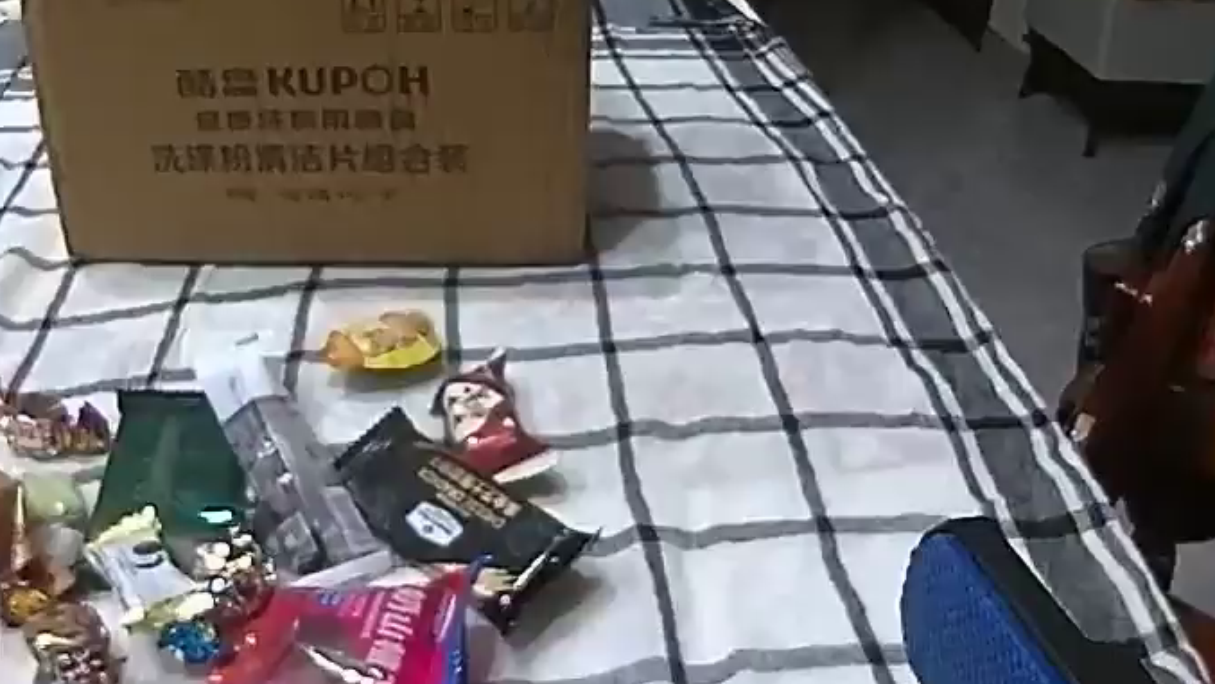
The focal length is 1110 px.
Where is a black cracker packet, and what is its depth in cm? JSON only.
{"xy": [410, 483], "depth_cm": 33.9}
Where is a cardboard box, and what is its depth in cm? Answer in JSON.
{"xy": [279, 63], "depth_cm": 43.4}
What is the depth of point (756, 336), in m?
0.424
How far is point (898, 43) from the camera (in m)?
2.829
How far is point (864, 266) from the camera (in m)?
0.466
